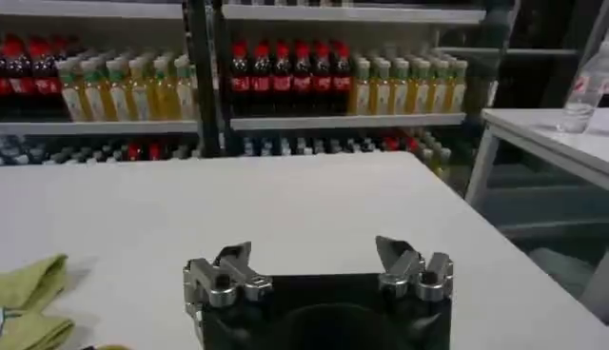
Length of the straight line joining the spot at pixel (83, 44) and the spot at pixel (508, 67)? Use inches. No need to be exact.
Straight line: 91in.
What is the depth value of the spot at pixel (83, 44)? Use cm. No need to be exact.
Around 121cm.
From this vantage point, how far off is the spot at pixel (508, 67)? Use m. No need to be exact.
1.99m, roughly.
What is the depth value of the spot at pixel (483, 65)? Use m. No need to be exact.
1.10m, roughly.
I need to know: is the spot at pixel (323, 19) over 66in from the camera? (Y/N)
N
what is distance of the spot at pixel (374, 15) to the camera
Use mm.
About 1026mm.
